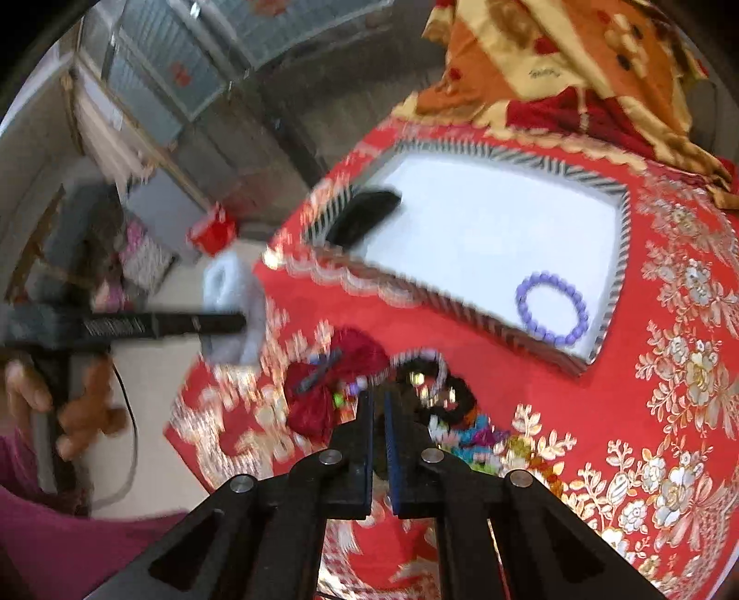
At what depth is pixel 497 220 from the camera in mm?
272

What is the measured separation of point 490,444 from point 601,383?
0.343ft

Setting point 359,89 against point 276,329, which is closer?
point 276,329

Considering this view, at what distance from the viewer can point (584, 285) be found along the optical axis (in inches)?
8.03

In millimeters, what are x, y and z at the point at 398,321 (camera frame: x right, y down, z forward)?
(25, -6, 266)

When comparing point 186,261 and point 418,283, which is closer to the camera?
point 418,283

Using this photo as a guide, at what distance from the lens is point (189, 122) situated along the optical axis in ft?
3.666

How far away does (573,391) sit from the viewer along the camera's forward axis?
17.7 cm

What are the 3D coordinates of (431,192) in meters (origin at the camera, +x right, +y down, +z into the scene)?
(0.076, -0.173, 0.330)

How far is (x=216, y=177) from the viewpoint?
167.1 cm

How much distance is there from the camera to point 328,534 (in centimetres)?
19.3

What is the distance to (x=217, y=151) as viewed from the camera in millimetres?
1318

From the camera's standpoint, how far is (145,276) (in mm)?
2450

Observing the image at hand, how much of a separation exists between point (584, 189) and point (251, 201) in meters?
2.012

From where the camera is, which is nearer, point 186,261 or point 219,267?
point 219,267

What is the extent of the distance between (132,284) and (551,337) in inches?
145.24

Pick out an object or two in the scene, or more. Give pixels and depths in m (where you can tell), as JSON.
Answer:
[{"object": "red scrunchie", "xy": [324, 392], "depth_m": 0.230}, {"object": "black-and-white ring", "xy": [422, 369]}, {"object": "purple bead bracelet", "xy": [552, 309]}]

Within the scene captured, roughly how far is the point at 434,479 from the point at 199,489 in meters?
1.743
